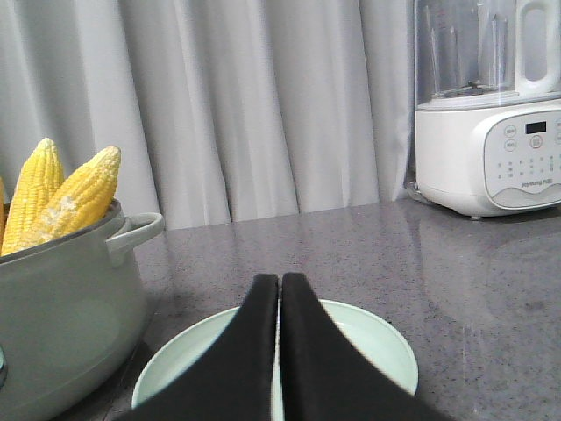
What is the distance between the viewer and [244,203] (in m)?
0.819

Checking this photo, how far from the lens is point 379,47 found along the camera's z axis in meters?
0.759

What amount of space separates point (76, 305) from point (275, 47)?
0.564 meters

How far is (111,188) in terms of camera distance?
39.8 centimetres

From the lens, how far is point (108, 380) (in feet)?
1.210

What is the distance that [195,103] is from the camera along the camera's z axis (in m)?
0.748

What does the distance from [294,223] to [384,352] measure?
435 millimetres

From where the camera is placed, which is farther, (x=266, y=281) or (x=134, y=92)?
(x=134, y=92)

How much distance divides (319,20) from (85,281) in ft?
1.955

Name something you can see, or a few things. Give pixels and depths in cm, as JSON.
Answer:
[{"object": "curtain", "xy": [263, 105], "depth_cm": 75.6}, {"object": "blender", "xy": [491, 114], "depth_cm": 59.1}]

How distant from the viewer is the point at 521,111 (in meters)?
0.583

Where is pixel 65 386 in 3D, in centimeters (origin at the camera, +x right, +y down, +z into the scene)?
(-14.7, 12.8, 30.6)

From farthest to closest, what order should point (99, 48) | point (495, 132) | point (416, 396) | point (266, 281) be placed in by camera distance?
point (99, 48)
point (495, 132)
point (416, 396)
point (266, 281)

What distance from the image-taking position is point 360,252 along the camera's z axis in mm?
581

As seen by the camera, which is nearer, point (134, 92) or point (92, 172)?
point (92, 172)

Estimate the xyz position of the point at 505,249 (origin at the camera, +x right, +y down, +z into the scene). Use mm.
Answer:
(280, 58, 535)

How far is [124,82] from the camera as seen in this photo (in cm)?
73.5

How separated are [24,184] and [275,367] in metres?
0.346
